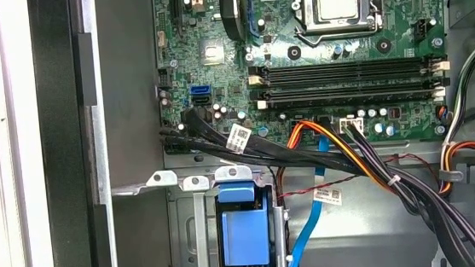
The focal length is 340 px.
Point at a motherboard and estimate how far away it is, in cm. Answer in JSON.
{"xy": [265, 51], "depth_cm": 29.1}
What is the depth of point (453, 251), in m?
0.196
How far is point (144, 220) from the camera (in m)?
0.254
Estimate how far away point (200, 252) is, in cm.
16.5
